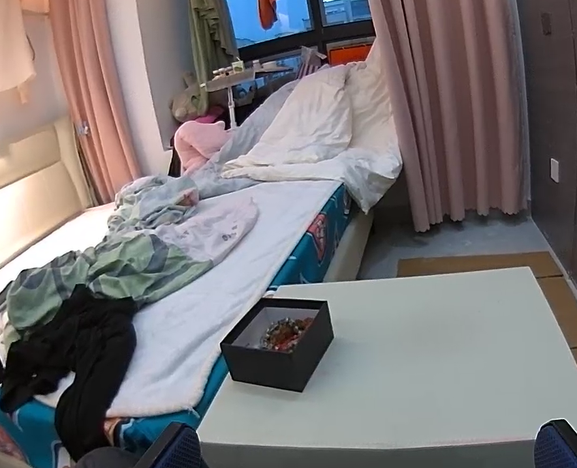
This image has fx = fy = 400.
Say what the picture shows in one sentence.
The picture shows an open black box on a pale tabletop beside an unmade bed in a cluttered bedroom.
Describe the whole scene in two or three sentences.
A messy bedroom has an unmade bed on the left, with rumpled blankets and a black garment lying on it. In front of the bed is a pale, flat tabletop holding an open black box with beads or similar small items inside. Pinkish curtains hang near a window at the back, and flattened brown cardboard lies on the floor.
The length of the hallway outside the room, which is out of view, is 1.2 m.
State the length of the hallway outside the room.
The hallway is 1.2 m long.
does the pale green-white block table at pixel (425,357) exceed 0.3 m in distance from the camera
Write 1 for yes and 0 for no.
1
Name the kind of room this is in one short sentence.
It is a bedroom.
